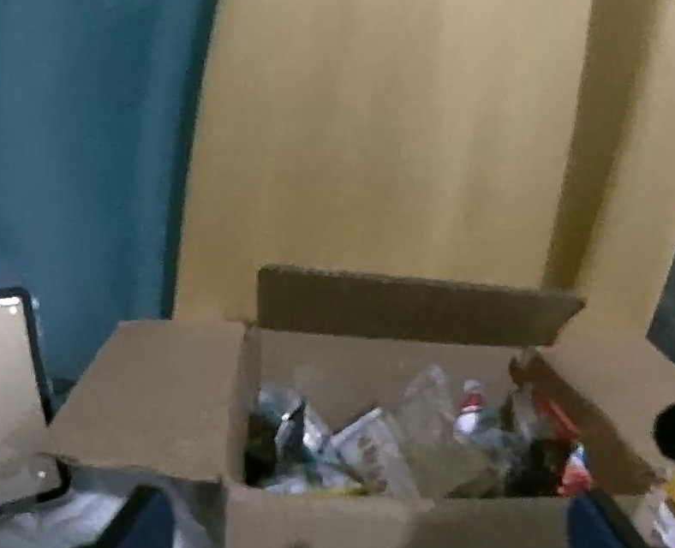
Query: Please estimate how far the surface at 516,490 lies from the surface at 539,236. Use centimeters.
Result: about 26.6 cm
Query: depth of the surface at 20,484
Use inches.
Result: about 13.1 in
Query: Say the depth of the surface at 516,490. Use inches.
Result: about 12.0 in
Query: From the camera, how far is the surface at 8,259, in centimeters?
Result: about 37.3 cm
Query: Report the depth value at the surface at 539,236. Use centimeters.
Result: about 48.6 cm
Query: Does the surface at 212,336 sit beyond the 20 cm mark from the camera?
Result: yep
